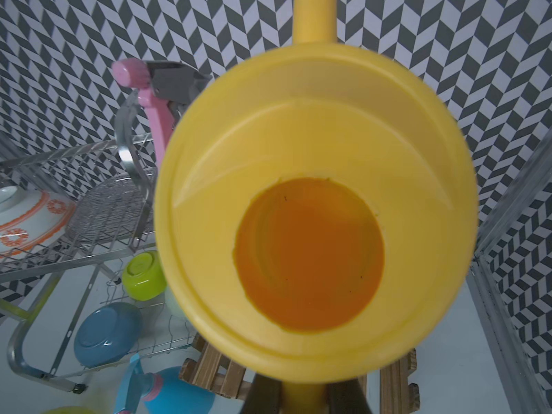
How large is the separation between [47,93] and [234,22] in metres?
0.425

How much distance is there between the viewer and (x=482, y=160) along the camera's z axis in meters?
0.431

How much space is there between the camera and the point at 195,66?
16.12 inches

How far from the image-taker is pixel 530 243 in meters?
0.422

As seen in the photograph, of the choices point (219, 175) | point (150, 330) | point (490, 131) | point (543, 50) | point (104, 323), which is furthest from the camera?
point (150, 330)

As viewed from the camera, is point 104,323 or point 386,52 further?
point 104,323

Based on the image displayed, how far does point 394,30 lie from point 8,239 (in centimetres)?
59.2

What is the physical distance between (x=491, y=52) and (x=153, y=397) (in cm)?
66.3

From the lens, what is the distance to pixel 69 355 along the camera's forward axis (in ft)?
1.646

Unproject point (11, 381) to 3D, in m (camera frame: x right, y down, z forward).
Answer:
(-0.553, 0.338, 0.482)

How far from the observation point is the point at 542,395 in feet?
1.250

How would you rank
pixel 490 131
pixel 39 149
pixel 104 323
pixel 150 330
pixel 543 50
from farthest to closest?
pixel 39 149 > pixel 150 330 > pixel 104 323 > pixel 490 131 > pixel 543 50

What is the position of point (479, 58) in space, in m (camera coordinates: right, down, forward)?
(0.291, -0.199, 0.332)

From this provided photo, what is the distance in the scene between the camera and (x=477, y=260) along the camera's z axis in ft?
1.782

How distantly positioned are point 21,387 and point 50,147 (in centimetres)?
49.7

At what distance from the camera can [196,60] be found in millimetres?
405

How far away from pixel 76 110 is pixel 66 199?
23.6cm

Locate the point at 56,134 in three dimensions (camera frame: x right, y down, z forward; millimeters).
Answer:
(-517, -158, 556)

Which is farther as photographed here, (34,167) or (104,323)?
(34,167)

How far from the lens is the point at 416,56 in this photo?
0.347 m

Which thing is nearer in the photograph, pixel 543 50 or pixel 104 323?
pixel 543 50

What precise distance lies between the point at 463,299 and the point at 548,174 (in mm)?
273

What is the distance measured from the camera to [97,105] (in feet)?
1.595
